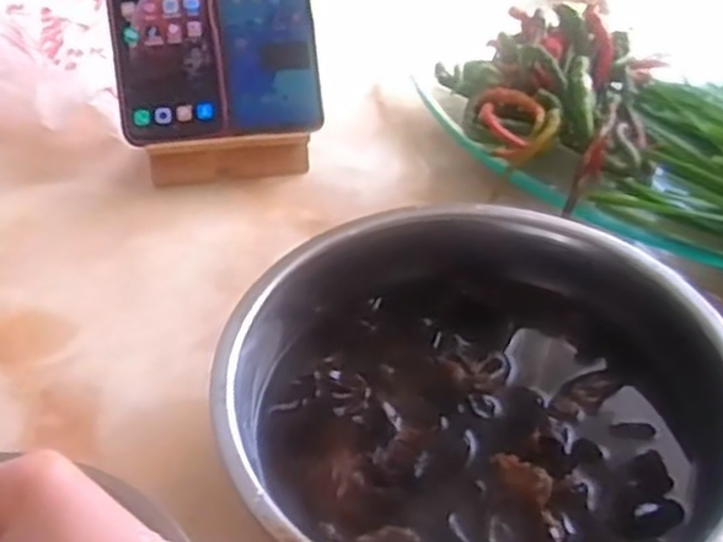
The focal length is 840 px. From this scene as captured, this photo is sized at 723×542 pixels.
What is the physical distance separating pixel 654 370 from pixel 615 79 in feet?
0.912

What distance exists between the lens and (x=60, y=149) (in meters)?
0.729

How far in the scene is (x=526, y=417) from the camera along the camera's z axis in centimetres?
43.7

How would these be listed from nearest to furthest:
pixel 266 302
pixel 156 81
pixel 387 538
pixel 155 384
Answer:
pixel 387 538
pixel 266 302
pixel 155 384
pixel 156 81

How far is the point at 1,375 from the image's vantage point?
0.526 metres

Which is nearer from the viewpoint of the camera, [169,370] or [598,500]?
[598,500]

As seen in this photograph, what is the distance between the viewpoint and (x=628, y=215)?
2.028 ft

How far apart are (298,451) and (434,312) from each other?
126 millimetres

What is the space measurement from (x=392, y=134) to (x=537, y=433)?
1.279ft

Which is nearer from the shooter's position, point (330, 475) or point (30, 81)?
point (330, 475)

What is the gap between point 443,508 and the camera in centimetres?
40.3

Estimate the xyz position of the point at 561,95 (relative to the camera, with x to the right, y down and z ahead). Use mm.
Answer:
(152, -134, 647)

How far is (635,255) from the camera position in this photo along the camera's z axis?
0.483 m

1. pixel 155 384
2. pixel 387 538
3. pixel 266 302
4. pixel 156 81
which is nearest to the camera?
pixel 387 538

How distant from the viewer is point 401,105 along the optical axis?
2.523ft

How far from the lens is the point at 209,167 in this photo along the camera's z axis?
0.662 meters

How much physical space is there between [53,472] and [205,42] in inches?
17.39

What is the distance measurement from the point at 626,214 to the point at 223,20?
340 millimetres

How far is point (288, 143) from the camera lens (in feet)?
2.177

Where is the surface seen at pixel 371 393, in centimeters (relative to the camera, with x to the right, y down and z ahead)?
(0.6, 6.7, 45.6)

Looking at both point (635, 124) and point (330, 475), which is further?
point (635, 124)

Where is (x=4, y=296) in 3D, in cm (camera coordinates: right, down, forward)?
(-24.7, 1.8, 57.7)

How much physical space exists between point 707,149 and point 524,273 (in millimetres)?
199
